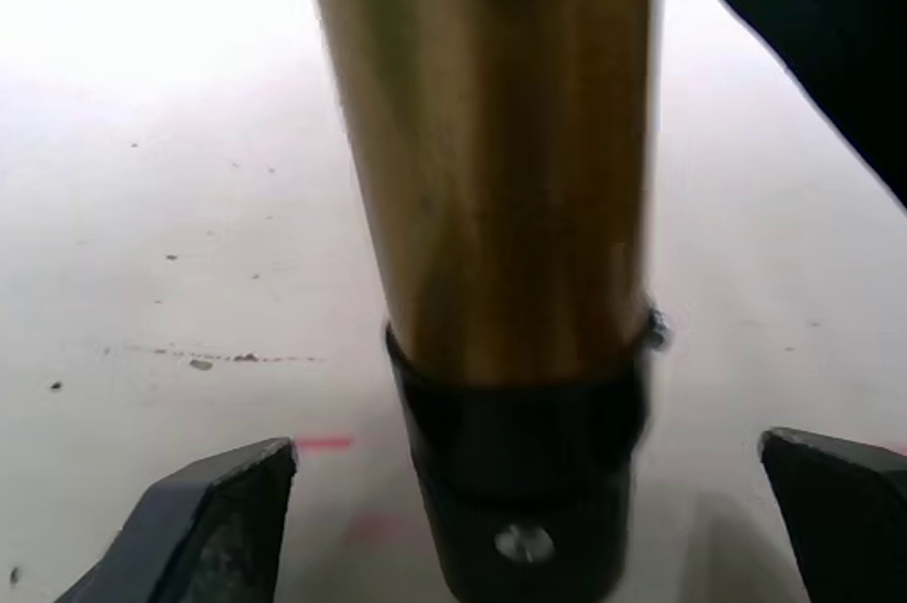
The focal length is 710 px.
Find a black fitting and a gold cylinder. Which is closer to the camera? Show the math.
Black fitting: at (524, 476), depth ≈ 7.5 cm
Gold cylinder: at (492, 78), depth ≈ 5.3 cm
Depths: 5.3 < 7.5
Closer: gold cylinder
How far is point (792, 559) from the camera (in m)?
0.10
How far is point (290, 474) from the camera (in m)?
0.10
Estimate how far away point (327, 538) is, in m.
0.10
